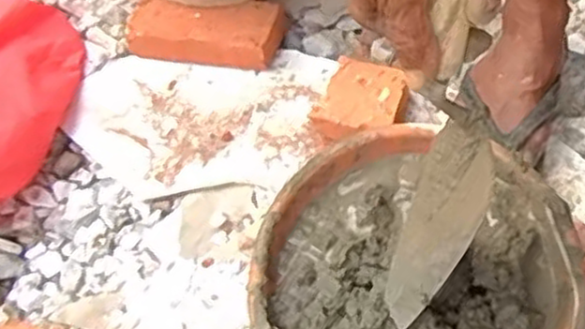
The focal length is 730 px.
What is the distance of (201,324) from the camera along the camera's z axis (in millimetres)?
727

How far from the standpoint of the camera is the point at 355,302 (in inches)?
20.97

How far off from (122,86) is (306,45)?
20.7 centimetres

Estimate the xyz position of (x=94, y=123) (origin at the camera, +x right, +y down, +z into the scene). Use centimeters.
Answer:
(-20.7, -4.7, 85.4)

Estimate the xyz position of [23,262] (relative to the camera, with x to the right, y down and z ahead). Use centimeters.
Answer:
(-25.3, 9.3, 80.1)

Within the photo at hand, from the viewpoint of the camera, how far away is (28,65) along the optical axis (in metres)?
0.85

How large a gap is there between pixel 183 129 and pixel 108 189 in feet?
0.31

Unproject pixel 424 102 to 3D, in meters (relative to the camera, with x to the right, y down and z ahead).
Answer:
(0.143, -0.067, 0.781)

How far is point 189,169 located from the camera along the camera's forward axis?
80.5 centimetres

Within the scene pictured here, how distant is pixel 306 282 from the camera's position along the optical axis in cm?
56.5

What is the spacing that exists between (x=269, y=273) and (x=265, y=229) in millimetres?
34

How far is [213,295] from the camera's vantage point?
2.437 ft

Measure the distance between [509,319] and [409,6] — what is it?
26.2 cm

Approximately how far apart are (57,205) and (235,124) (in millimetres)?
192

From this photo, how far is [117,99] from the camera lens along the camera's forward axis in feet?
2.84

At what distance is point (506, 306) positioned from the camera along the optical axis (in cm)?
52.0

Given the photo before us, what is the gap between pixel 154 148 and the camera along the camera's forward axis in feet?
2.72

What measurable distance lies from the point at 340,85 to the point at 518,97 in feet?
0.61
